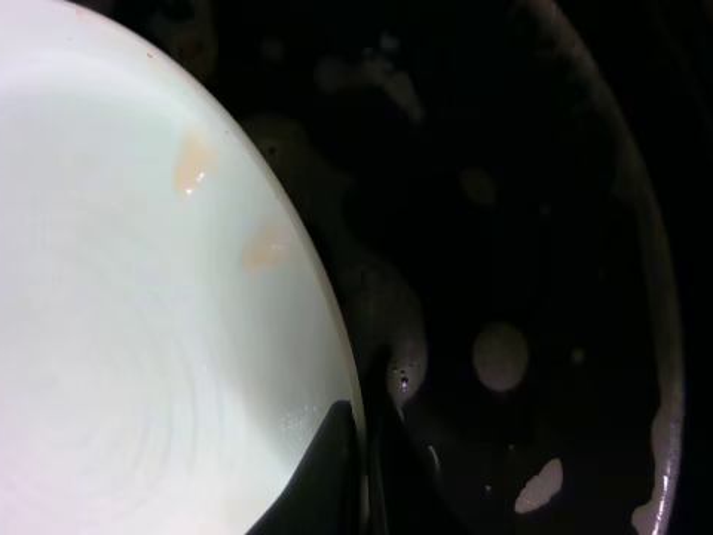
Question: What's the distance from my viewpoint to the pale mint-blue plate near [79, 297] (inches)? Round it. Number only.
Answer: 5

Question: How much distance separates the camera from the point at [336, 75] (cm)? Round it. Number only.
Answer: 12

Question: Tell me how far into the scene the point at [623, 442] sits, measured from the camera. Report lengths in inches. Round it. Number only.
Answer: 5

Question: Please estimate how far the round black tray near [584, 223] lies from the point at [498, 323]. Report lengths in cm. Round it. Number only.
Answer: 3

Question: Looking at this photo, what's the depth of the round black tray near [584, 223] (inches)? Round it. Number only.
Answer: 4

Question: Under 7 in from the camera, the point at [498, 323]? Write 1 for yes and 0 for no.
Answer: 1

